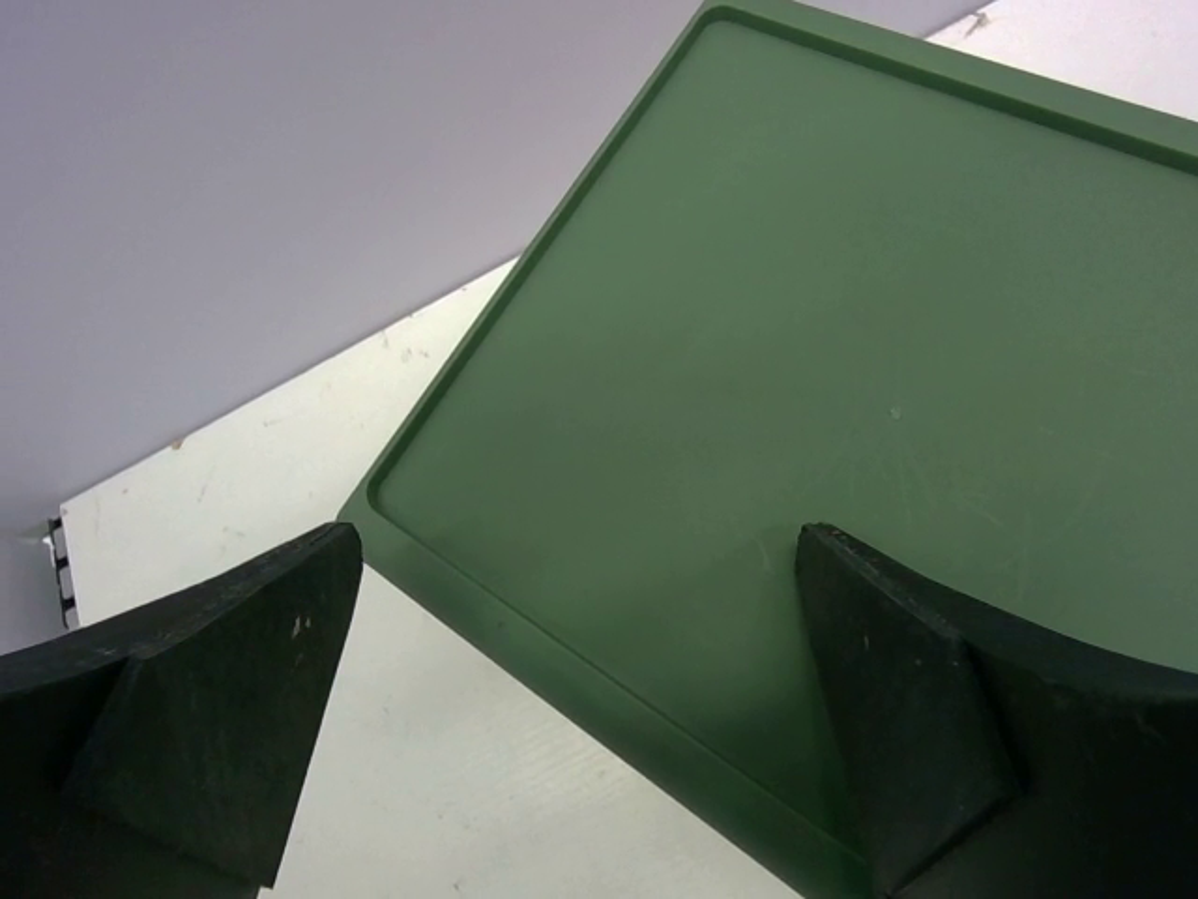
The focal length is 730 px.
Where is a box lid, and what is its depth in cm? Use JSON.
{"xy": [805, 375], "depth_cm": 16.6}
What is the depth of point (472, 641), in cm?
16.2
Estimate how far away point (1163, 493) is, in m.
0.143
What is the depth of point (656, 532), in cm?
16.2
